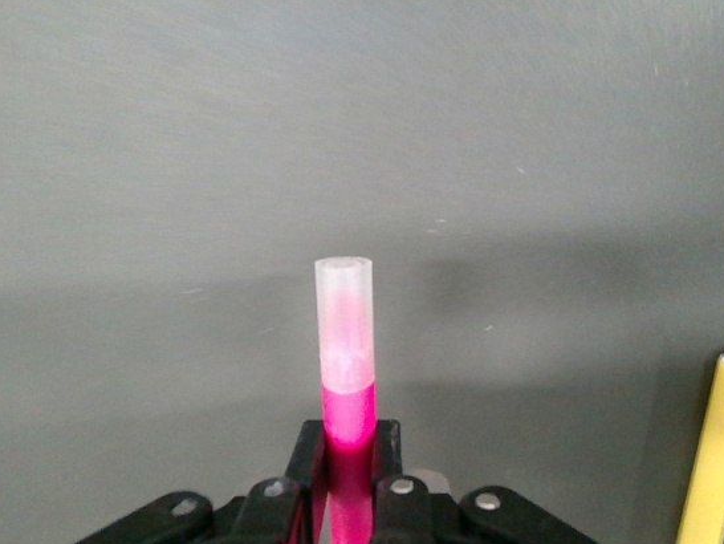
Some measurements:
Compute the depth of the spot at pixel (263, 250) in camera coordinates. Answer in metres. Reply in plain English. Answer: The camera is separated from the spot at pixel (263, 250) by 0.201 metres.
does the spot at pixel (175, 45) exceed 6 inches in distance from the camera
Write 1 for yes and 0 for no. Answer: 1
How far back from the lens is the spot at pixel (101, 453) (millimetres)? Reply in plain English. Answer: The camera sees the spot at pixel (101, 453) at a depth of 224 millimetres.
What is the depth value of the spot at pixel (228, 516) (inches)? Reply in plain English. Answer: The spot at pixel (228, 516) appears at a camera distance of 4.6 inches.
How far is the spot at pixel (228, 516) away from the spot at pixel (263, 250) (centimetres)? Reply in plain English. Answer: A string stretched from the spot at pixel (228, 516) to the spot at pixel (263, 250) would measure 10.6 centimetres.
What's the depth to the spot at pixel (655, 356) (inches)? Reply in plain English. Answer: The distance between the lens and the spot at pixel (655, 356) is 8.1 inches.
